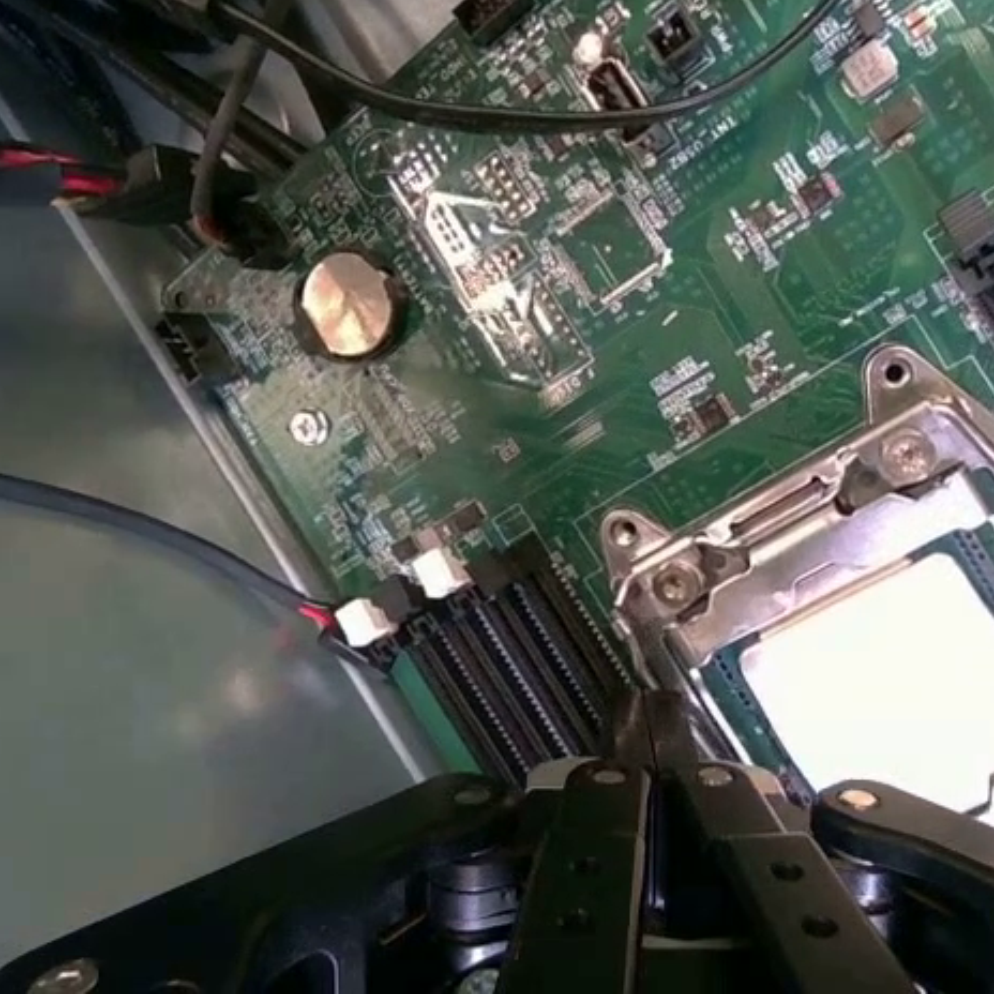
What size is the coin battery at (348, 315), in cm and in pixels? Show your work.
True size ≈ 2.1 cm
Edge pixels: (341, 358), (361, 250)
Size in pixels = √((361 − 341)² + (358 − 250)²) = 110 px
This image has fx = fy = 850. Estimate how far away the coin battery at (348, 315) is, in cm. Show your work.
Distance = focal length × true size ÷ size in pixels = 850 × 2.1 ÷ 110 = 16.2 cm
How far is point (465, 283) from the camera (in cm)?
16.2
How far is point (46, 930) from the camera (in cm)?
10.6
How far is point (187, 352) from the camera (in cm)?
17.3
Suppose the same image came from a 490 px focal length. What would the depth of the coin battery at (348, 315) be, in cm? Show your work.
Distance = focal length × true size ÷ size in pixels = 490 × 2.1 ÷ 110 = 9.4 cm
